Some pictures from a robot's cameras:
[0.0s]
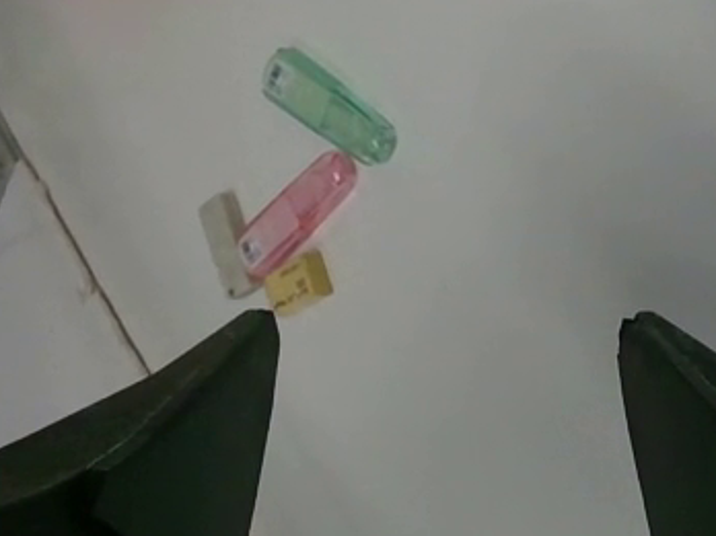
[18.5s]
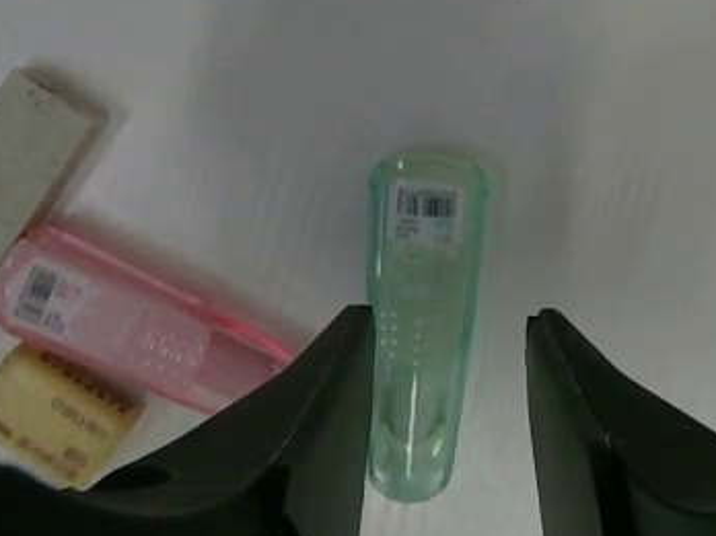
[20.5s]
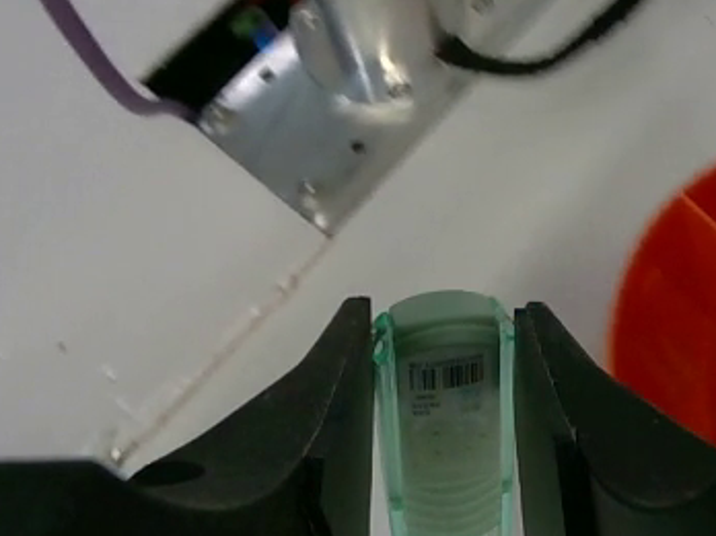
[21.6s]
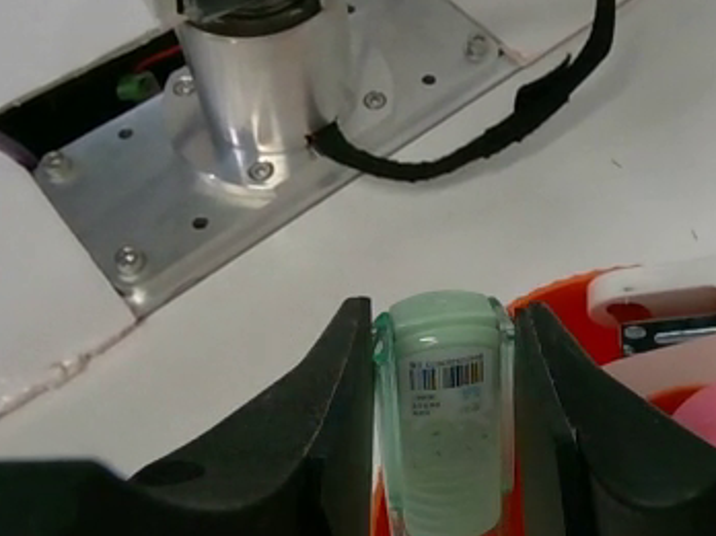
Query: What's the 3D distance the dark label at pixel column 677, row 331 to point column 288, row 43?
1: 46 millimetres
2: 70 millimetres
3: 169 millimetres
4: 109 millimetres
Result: 3
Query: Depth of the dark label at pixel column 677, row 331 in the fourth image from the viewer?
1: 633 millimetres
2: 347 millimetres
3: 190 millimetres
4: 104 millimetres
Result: 3
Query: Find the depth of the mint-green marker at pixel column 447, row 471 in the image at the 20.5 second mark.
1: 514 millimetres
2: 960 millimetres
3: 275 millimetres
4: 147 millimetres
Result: 4
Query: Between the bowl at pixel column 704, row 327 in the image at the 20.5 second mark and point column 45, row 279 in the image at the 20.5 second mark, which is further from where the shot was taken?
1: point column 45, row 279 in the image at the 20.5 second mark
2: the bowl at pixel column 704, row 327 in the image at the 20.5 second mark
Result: 1
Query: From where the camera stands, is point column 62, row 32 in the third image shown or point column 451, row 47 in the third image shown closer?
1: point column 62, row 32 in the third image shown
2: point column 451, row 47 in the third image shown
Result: 2
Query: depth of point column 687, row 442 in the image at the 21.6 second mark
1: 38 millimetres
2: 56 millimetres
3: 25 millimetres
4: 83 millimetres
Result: 4
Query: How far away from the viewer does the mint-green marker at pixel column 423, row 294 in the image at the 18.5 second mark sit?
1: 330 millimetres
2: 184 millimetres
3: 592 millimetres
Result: 2
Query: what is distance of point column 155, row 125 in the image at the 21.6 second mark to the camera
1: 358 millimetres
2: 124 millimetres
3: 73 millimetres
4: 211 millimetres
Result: 1
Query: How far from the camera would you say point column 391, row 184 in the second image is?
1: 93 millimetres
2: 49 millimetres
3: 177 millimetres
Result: 3
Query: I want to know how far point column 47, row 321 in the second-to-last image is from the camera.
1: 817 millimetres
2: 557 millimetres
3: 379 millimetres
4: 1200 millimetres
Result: 3
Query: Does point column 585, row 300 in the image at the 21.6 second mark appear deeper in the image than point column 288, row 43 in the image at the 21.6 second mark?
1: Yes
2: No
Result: 2
